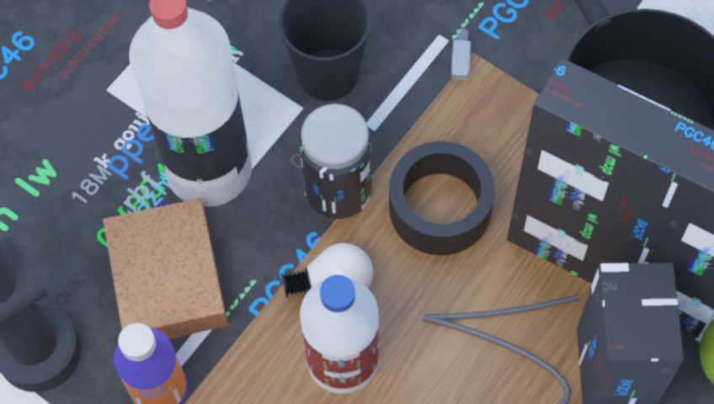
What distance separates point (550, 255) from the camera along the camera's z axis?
142.0cm

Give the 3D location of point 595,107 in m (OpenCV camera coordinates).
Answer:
(0.193, -0.077, 1.182)

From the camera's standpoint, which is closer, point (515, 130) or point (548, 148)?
point (548, 148)

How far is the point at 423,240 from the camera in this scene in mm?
1413

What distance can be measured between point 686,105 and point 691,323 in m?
0.25

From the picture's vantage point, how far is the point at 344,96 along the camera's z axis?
151.7cm

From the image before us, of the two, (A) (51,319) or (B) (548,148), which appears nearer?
(B) (548,148)

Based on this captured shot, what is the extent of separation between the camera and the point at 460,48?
1.52m

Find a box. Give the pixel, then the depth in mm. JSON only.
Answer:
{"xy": [630, 334], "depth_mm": 1227}

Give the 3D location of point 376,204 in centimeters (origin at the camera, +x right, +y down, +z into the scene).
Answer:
(2.0, 0.2, 146.4)

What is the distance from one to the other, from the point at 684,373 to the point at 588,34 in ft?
1.12

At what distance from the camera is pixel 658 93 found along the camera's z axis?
1.51 metres

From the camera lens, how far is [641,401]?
52.20 inches

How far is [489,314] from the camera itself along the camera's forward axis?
4.618ft

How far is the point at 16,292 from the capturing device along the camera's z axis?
122.1cm

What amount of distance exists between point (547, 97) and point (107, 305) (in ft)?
1.65

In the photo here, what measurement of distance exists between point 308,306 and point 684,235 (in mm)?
328

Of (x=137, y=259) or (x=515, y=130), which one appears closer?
(x=137, y=259)
